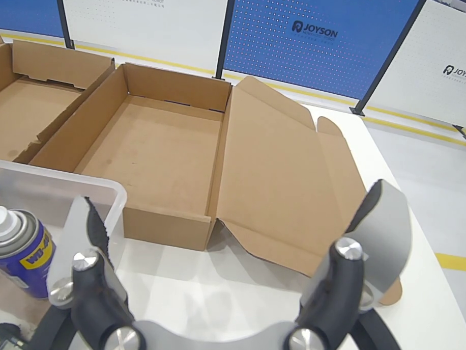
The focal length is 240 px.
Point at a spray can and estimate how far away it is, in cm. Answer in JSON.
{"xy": [12, 239], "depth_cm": 16.8}
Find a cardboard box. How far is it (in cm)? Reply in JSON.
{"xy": [196, 151], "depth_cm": 41.4}
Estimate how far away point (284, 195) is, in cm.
32.7
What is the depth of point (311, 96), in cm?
241.8
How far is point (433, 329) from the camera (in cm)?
27.6
